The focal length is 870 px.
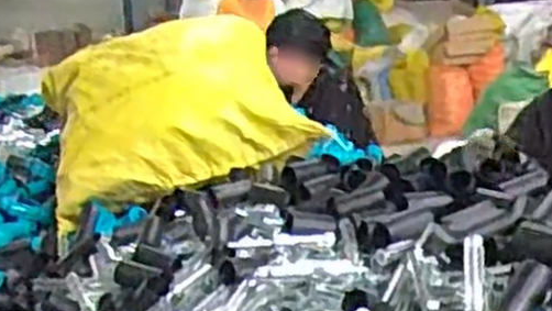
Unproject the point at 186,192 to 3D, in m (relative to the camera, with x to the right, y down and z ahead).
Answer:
(-0.129, 0.054, 1.244)

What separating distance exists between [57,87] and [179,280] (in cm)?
68.7

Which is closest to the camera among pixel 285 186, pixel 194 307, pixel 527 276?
pixel 527 276

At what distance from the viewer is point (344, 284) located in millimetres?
1007

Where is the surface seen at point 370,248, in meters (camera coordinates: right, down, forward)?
(0.109, 0.109, 1.010)

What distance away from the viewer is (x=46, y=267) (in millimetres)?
1388

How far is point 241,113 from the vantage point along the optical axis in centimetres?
152.1

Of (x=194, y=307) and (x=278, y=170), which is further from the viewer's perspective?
(x=278, y=170)

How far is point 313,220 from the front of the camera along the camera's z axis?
1.13 metres

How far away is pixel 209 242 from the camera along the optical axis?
1132 mm

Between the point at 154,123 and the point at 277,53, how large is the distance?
1.37 meters

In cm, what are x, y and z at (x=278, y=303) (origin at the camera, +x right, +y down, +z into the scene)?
(0.3, 17.2, 100.3)

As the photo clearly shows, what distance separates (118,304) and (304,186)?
29.4 centimetres

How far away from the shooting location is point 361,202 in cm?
109.1

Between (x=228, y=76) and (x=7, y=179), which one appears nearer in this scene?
(x=228, y=76)

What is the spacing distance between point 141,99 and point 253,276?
585 mm

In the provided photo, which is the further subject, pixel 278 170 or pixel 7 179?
pixel 7 179

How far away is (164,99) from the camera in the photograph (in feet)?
4.99

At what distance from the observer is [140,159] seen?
1531mm

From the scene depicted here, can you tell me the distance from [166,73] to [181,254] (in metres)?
0.43

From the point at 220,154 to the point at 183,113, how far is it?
0.318 ft

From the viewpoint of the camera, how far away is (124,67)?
1.51 meters

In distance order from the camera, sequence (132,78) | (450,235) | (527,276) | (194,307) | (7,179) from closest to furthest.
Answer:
(527,276) → (450,235) → (194,307) → (132,78) → (7,179)
